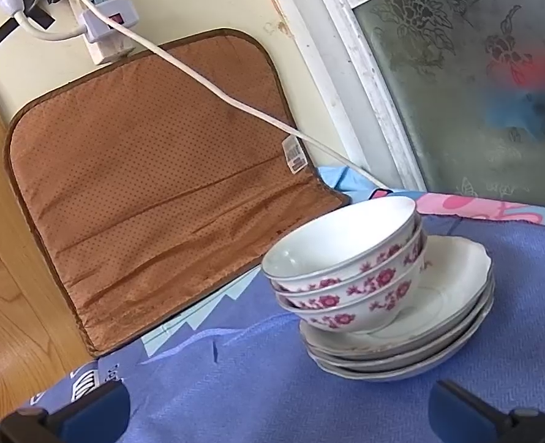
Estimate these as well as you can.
Query: What's the range from the camera to the bowls at (348, 275)? (Use "N/A" if it's out of view.)
Result: 0.211 m
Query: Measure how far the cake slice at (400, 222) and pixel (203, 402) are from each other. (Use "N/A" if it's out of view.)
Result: N/A
